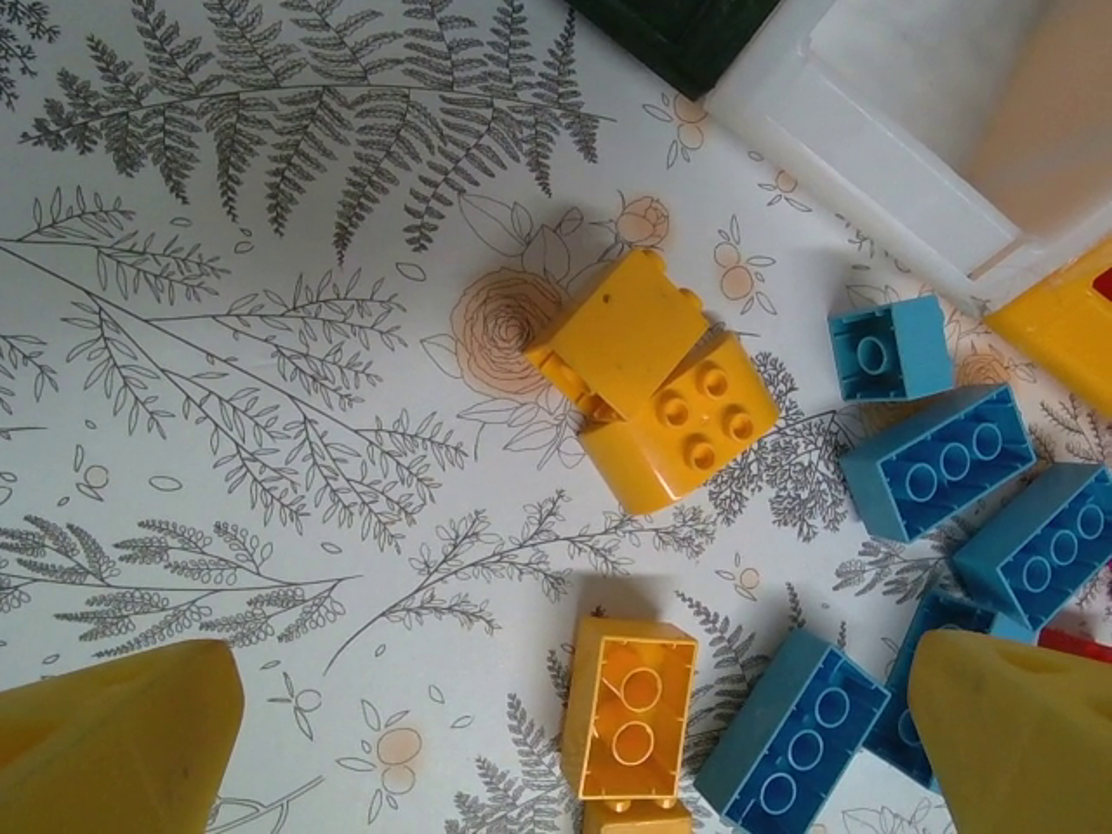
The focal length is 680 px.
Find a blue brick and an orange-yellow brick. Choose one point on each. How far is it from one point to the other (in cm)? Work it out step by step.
Blue brick: at (786, 747), depth ≈ 21.4 cm
Orange-yellow brick: at (716, 407), depth ≈ 21.0 cm
Difference in the image plane ≈ 11.1 cm
Depth difference = 21.4 - 21.0 = 0.4 cm
Distance = √(difference in the image plane² + depth difference²) = √(11.1² + 0.4²) = 11.1 cm
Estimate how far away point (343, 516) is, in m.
0.197
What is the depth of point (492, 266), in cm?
20.9
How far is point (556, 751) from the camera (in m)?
0.215
